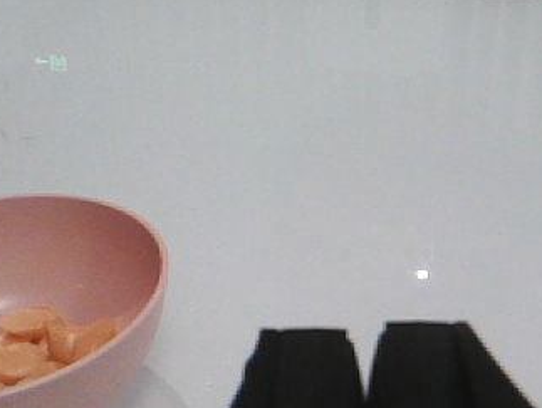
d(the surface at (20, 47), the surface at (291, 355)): 67 centimetres
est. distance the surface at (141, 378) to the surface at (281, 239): 12 centimetres
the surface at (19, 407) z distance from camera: 29 centimetres
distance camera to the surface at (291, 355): 11 centimetres
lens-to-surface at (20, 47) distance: 72 centimetres
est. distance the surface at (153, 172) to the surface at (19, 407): 26 centimetres
